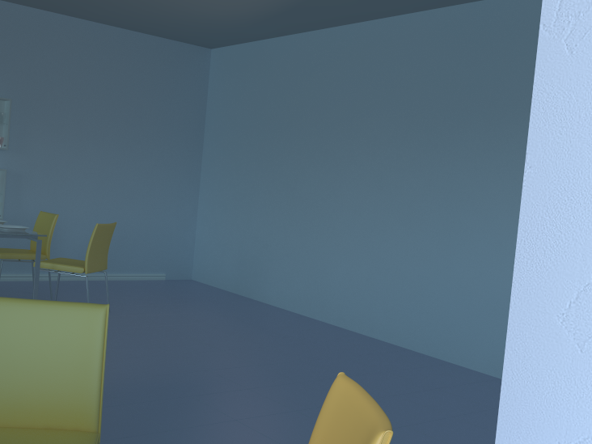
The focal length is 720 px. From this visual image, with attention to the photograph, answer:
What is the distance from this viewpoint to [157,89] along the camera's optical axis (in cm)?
733

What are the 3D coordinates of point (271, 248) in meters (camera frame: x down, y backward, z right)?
(0.25, -6.62, -0.23)

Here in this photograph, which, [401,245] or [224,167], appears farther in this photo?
[224,167]

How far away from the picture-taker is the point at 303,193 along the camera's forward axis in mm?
6265

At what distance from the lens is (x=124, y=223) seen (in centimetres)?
723

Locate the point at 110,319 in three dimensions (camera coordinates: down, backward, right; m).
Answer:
(0.72, -5.21, -1.36)

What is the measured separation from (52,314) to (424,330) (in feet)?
11.7

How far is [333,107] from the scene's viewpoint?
6028 mm

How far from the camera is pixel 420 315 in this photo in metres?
5.11

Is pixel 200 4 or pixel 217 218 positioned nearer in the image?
pixel 200 4

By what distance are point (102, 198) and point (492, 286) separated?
4052 millimetres

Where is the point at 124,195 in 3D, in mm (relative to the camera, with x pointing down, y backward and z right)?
(-269, -7205, -1728)

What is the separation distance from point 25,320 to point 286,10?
441cm

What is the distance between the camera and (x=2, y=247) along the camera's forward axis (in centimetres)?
648

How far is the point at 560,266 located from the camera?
74 cm

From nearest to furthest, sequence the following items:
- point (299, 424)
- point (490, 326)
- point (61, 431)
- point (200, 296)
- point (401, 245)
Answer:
point (61, 431), point (299, 424), point (490, 326), point (401, 245), point (200, 296)

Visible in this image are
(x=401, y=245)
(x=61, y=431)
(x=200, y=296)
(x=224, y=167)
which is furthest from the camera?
(x=224, y=167)

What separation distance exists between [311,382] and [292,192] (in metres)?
2.65

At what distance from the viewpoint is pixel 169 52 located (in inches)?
290

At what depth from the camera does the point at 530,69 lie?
15.2 feet

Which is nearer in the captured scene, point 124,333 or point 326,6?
point 124,333

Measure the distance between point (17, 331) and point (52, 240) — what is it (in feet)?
16.8

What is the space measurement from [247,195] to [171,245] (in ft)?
3.80
